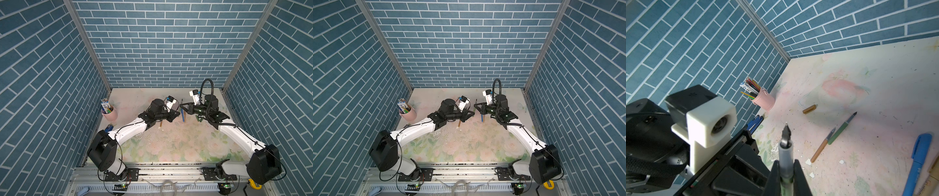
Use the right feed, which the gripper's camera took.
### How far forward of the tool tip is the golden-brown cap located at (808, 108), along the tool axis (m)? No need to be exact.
0.33 meters

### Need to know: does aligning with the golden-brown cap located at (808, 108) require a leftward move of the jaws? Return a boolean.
false

